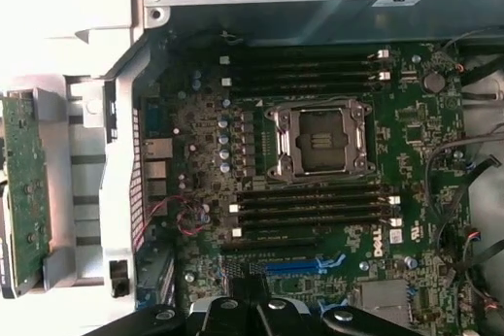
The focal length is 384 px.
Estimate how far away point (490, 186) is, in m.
0.378
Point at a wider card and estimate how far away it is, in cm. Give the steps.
Location: (25, 182)
Edge pixels: (15, 91), (26, 292)
Size in the image = sqrt((26 - 15)^2 + (292 - 91)^2) = 201 px
Real size: about 16.5 cm
Depth = focal length * real size / size in the image = 384 * 16.5 / 201 = 31.5 cm
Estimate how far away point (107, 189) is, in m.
0.208
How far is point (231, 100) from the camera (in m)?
0.361
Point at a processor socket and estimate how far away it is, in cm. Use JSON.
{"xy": [319, 141], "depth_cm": 36.1}
